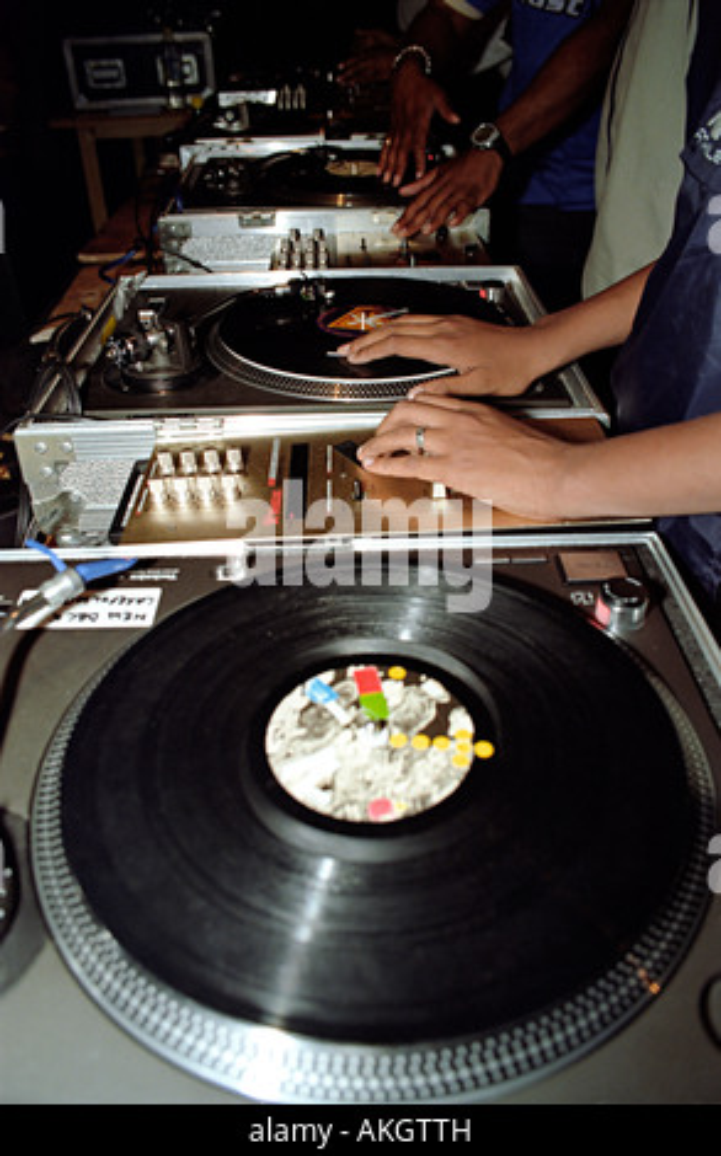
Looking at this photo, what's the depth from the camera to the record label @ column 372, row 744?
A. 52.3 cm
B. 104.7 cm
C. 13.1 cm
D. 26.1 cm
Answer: A. 52.3 cm
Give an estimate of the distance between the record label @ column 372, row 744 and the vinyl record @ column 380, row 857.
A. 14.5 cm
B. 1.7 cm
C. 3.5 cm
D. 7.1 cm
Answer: D. 7.1 cm
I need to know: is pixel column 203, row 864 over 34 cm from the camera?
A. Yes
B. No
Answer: A. Yes
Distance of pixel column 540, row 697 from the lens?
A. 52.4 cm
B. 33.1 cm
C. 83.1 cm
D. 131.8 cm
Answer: A. 52.4 cm
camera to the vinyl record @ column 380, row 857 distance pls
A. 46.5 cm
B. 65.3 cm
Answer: A. 46.5 cm
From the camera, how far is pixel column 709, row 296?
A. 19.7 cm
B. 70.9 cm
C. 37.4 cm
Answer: B. 70.9 cm
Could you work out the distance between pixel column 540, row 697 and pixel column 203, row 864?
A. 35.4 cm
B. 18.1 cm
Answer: B. 18.1 cm
